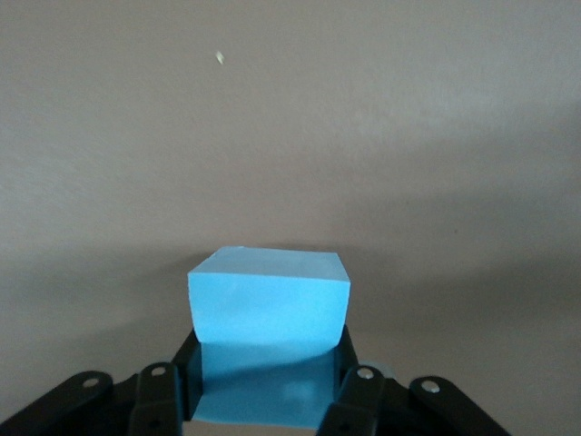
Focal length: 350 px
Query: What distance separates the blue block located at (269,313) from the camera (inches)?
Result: 5.3 in, roughly.
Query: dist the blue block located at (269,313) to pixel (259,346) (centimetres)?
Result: ~1.4 cm
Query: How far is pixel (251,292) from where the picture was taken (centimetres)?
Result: 13.3 cm or so.
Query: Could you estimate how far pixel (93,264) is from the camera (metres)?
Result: Pixel (93,264) sits about 0.208 m away.
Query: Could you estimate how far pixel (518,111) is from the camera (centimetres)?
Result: I'd estimate 22.8 cm.
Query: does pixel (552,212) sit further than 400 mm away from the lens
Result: no
